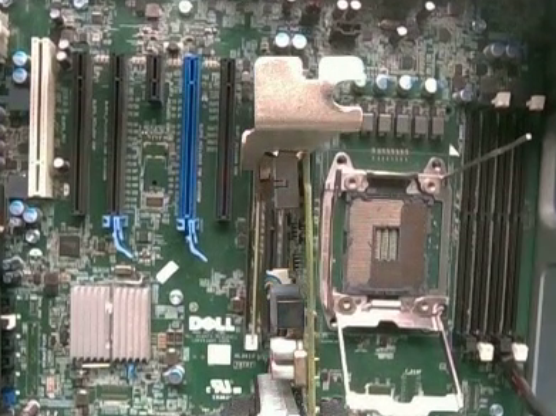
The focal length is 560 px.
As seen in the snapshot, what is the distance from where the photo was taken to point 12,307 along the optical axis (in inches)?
12.09

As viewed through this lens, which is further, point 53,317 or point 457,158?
point 457,158

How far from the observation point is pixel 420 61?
33.5 centimetres

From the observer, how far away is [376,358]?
33.0cm

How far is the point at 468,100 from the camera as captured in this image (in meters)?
0.33

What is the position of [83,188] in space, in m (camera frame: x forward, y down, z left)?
(0.310, -0.011, 0.109)

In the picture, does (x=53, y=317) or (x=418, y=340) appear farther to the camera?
(x=418, y=340)

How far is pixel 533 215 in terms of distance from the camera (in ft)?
1.12

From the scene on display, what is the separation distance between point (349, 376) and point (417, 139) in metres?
0.14

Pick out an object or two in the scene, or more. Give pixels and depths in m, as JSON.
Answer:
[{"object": "CPU socket", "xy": [384, 232], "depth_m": 0.329}, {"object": "motherboard", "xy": [154, 367], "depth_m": 0.316}]

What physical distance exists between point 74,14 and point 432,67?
207 mm

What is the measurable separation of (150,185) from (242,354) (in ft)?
0.37

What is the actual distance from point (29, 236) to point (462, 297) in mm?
253

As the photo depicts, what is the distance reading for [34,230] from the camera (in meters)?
0.31

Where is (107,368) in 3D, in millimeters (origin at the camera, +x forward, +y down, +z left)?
(312, 92, 98)

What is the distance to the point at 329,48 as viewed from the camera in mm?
329

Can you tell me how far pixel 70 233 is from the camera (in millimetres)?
312
